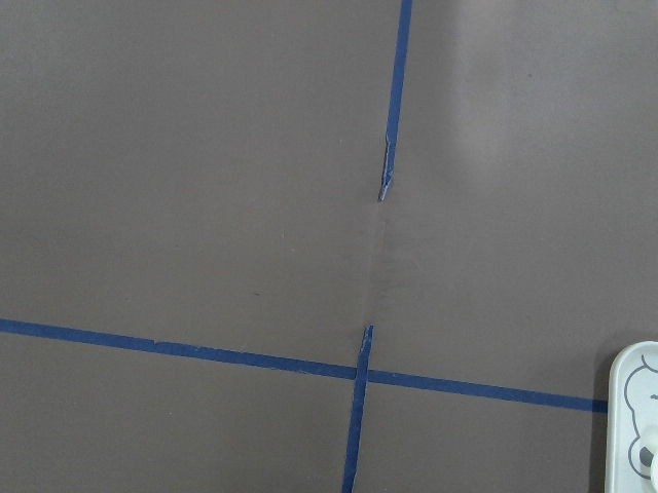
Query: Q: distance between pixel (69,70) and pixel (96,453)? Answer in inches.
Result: 12.6
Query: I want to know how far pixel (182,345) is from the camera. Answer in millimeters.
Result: 385
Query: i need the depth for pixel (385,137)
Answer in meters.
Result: 0.423
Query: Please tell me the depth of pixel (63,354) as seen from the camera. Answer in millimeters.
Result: 379
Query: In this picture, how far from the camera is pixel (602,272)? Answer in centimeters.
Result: 41.5
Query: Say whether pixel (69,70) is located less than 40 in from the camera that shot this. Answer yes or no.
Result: Yes.
